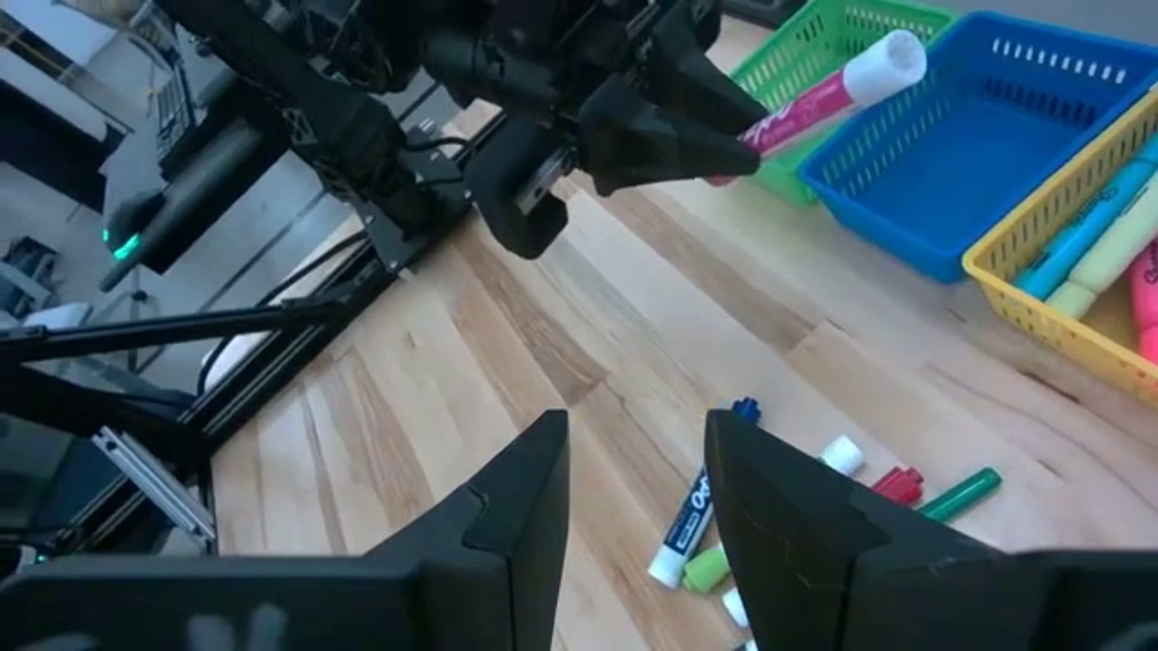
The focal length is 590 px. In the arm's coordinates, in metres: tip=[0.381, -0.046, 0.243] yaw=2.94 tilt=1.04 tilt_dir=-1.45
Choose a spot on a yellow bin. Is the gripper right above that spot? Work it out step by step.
Yellow bin: pixel (1095, 340)
Where the gripper would land: (836, 617)
Offset right in the picture ~ 0.136 m
Offset up in the picture ~ 0.092 m
Picture right, in the arm's axes = (cos(yaw), sin(yaw)) = (cos(2.94), sin(2.94)) = (-0.980, 0.200)
Picture up, in the arm's axes = (-sin(yaw), cos(yaw)) = (-0.200, -0.980)
Move = offset right * picture right + offset up * picture up = 0.136 * (-0.980, 0.200) + 0.092 * (-0.200, -0.980) = (-0.152, -0.063) m
New position = tip + move = (0.381, -0.046) + (-0.152, -0.063) = (0.229, -0.109) m
Length of the move = sqrt((-0.152)**2 + (-0.063)**2) = 0.165 m
Lined up (within 0.02 m)? 0.165 >= 0.02, so no
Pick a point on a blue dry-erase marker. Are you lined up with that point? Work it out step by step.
Blue dry-erase marker: pixel (1046, 272)
Where the gripper would land: (836, 617)
Offset right in the picture ~ 0.141 m
Offset up in the picture ~ 0.147 m
Picture right, in the arm's axes = (cos(yaw), sin(yaw)) = (cos(2.94), sin(2.94)) = (-0.980, 0.200)
Picture up, in the arm's axes = (-sin(yaw), cos(yaw)) = (-0.200, -0.980)
Move = offset right * picture right + offset up * picture up = 0.141 * (-0.980, 0.200) + 0.147 * (-0.200, -0.980) = (-0.168, -0.116) m
New position = tip + move = (0.381, -0.046) + (-0.168, -0.116) = (0.213, -0.162) m
Length of the move = sqrt((-0.168)**2 + (-0.116)**2) = 0.204 m
Lined up (within 0.02 m)? 0.204 >= 0.02, so no
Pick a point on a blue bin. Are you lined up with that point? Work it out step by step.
Blue bin: pixel (938, 160)
Where the gripper would land: (836, 617)
Offset right in the picture ~ 0.126 m
Offset up in the picture ~ 0.266 m
Picture right, in the arm's axes = (cos(yaw), sin(yaw)) = (cos(2.94), sin(2.94)) = (-0.980, 0.200)
Picture up, in the arm's axes = (-sin(yaw), cos(yaw)) = (-0.200, -0.980)
Move = offset right * picture right + offset up * picture up = 0.126 * (-0.980, 0.200) + 0.266 * (-0.200, -0.980) = (-0.177, -0.235) m
New position = tip + move = (0.381, -0.046) + (-0.177, -0.235) = (0.204, -0.281) m
Length of the move = sqrt((-0.177)**2 + (-0.235)**2) = 0.294 m
Lined up (within 0.02 m)? 0.294 >= 0.02, so no
